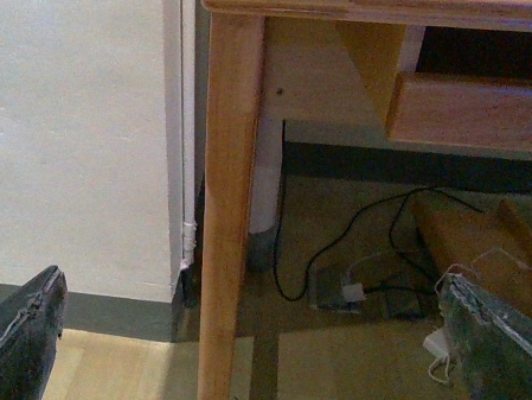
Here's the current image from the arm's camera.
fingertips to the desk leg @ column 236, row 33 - 0.261 meters
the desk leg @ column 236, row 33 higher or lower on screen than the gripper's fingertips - higher
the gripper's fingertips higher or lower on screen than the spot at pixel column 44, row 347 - higher
